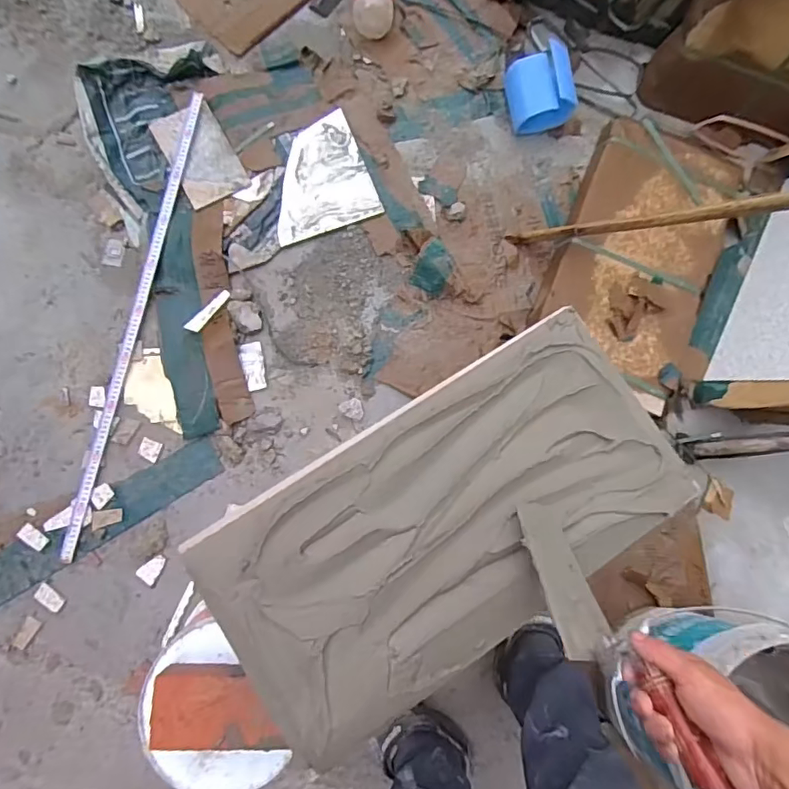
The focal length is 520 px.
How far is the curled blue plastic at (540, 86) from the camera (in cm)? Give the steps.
Opposite edges: (549, 39), (566, 122)
True size ≈ 20.2 cm
Apparent size = √((566 − 549)² + (122 − 39)²) = 85 px
Distance from the camera = focal length × true size ÷ apparent size = 520 × 20.2 ÷ 85 = 123.6 cm
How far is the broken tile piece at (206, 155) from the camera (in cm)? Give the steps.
Opposite edges: (176, 111), (224, 199)
True size ≈ 23.4 cm
Apparent size = √((224 − 176)² + (199 − 111)²) = 100 px
Distance from the camera = focal length × true size ÷ apparent size = 520 × 23.4 ÷ 100 = 121.7 cm
